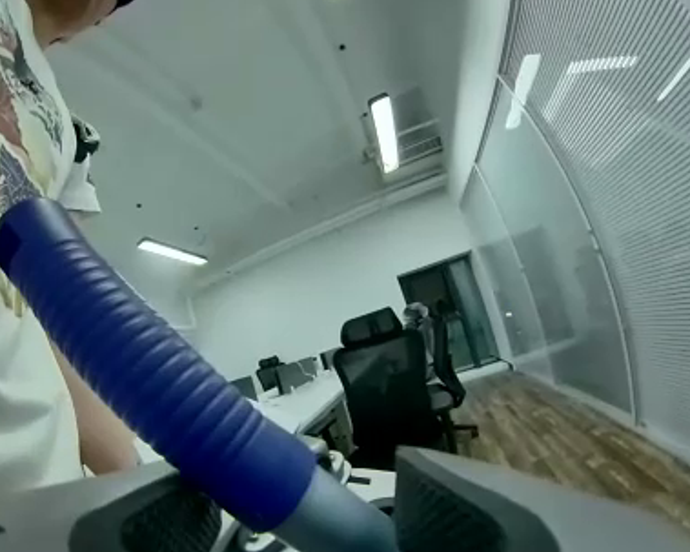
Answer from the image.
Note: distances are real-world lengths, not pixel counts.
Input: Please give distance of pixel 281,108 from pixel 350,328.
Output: 8.6 feet
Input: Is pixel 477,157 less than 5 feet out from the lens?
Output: no
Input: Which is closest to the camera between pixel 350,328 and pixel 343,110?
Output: pixel 350,328
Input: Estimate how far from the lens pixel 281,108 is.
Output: 9.3 feet
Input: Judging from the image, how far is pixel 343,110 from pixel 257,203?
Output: 6.0 feet
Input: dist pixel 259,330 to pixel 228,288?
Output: 3.3 feet
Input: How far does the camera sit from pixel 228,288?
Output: 15.6 feet
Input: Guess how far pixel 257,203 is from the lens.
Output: 13.4 feet
